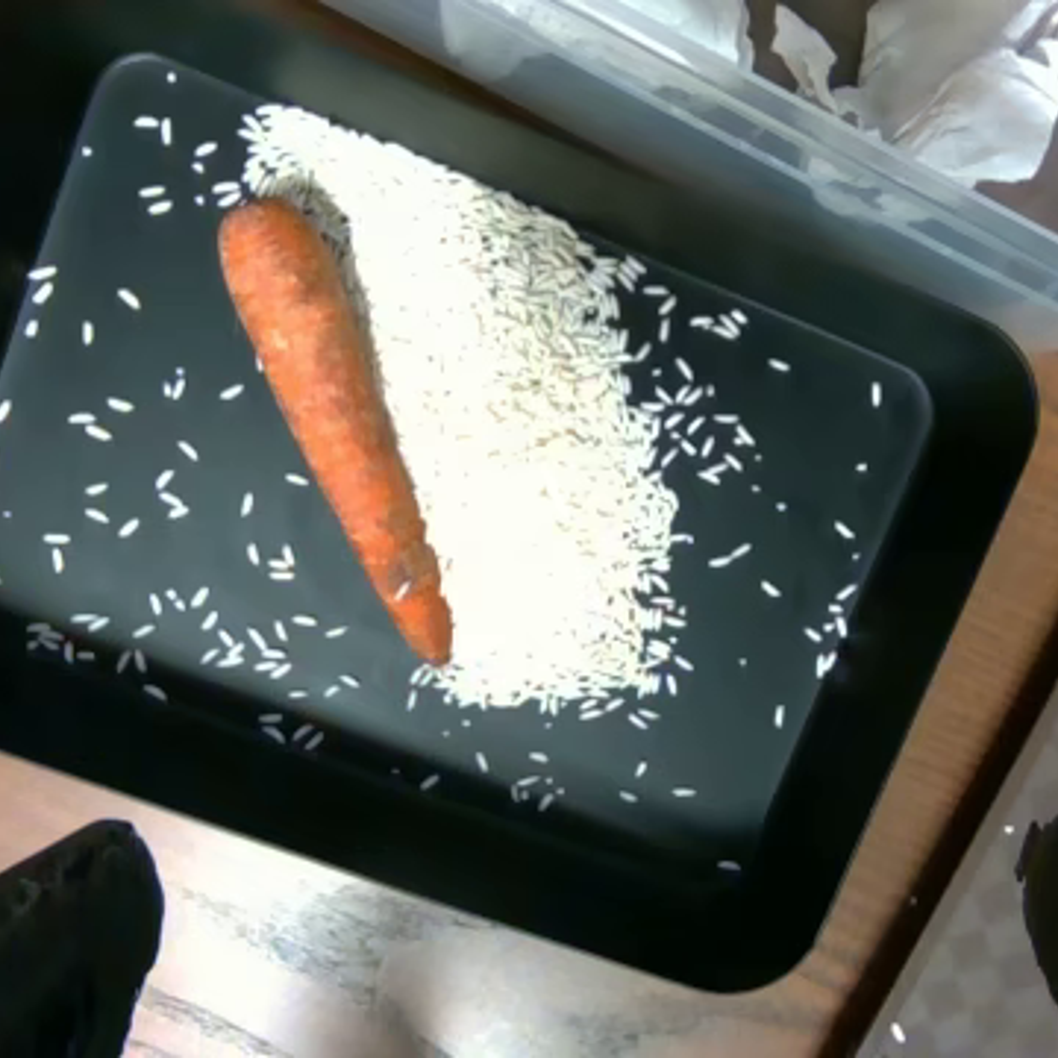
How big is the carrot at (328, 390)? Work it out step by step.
True span ≈ 12.9 cm
Endpoints: (253, 203), (436, 661)
Span in the image = √((436 - 253)² + (661 - 203)²) = 493 px
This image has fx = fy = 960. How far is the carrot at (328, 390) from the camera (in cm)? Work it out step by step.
Distance = focal length · true span / span in the image = 960 · 12.9 / 493 = 25.1 cm
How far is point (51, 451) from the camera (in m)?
0.263
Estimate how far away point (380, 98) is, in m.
0.248
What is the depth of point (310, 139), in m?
0.257
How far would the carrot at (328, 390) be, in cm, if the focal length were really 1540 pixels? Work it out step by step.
Distance = focal length · true span / span in the image = 1540 · 12.9 / 493 = 40.3 cm
